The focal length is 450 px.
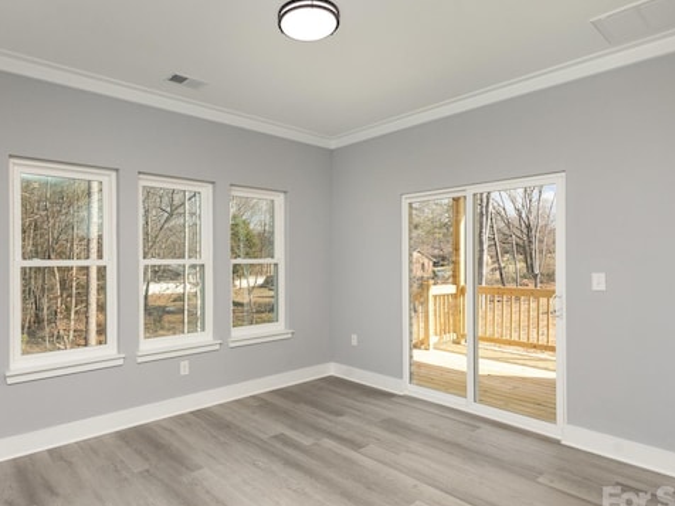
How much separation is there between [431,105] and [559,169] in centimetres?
125

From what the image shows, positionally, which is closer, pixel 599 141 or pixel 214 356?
pixel 599 141

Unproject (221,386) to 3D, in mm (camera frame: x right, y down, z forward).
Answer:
(-1099, 1264, 4183)

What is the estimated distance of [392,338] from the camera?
4.71 m

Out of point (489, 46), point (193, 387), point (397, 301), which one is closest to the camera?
point (489, 46)

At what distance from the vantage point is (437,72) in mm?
3544

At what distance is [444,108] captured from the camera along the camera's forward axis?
13.9 feet

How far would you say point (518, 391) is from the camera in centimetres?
392

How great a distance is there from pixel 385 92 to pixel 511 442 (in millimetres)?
2924

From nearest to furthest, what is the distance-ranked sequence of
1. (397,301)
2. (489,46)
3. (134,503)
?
(134,503), (489,46), (397,301)

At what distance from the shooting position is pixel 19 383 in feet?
9.60

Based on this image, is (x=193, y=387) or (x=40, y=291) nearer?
(x=40, y=291)

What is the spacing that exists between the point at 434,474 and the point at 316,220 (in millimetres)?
3006

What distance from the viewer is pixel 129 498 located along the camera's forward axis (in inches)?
96.9

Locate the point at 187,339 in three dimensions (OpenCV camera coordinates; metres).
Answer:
(-1.38, 0.80, 4.05)

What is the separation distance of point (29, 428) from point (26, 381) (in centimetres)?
33

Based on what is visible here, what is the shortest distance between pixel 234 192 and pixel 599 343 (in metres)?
3.32

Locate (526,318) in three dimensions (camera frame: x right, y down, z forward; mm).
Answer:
(1512, 532, 3814)

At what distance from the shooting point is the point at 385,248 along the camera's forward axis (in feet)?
15.7

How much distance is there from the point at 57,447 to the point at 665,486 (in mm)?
3972

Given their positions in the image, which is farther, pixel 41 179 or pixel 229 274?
pixel 229 274

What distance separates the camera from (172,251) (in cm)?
398

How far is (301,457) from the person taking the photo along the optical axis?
3.08 meters
